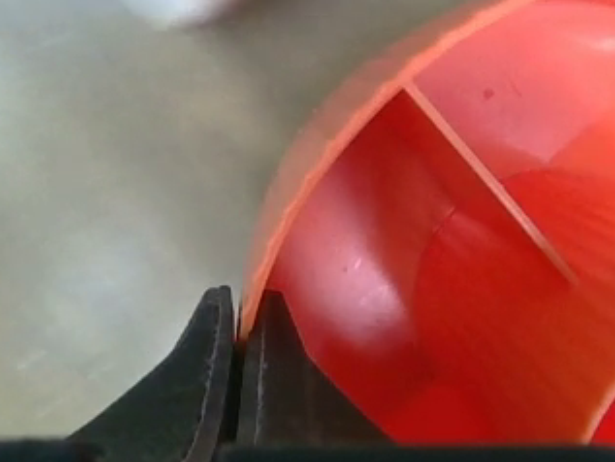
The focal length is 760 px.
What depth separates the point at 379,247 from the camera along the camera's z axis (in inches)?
6.93

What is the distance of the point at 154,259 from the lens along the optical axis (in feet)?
0.758

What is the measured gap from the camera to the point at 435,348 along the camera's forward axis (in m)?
0.174

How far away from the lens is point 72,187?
223mm

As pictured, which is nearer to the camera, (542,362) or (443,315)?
(542,362)

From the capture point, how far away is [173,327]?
23.8cm

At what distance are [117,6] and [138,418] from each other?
0.502 ft

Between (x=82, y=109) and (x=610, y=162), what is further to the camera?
(x=82, y=109)

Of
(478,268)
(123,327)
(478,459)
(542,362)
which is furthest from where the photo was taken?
(123,327)

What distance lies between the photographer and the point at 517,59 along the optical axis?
164mm

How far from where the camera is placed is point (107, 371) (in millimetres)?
241

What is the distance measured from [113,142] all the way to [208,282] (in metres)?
0.051

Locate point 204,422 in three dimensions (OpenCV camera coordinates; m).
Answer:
(-0.011, 0.021, 0.084)

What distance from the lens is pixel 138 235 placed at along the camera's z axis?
0.229m

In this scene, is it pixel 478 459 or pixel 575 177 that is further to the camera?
pixel 575 177

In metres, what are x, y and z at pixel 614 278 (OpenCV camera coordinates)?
(0.050, 0.008, 0.127)

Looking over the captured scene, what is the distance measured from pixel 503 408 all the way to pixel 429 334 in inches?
1.48

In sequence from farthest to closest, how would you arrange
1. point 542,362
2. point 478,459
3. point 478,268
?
1. point 478,268
2. point 542,362
3. point 478,459

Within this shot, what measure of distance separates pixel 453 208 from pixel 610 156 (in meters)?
0.038

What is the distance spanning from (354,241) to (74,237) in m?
0.098

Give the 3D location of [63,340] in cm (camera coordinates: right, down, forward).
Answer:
(-7.7, 3.4, 23.7)

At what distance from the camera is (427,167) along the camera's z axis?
16.8 centimetres

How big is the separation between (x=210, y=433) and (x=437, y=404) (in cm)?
10.0
